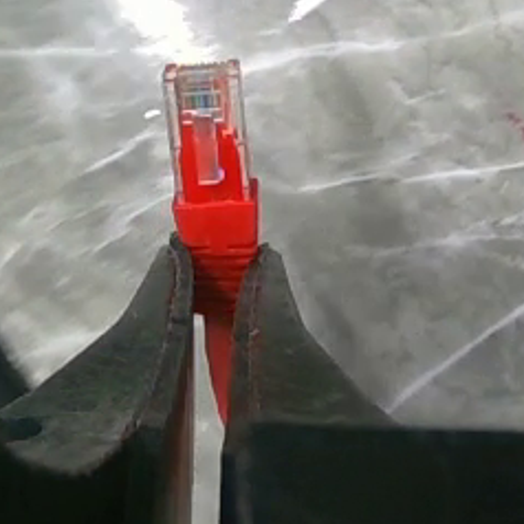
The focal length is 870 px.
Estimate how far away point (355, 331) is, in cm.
19.4
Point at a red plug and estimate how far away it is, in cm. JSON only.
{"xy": [219, 190], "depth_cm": 13.6}
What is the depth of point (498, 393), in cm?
19.0
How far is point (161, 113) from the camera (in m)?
0.196
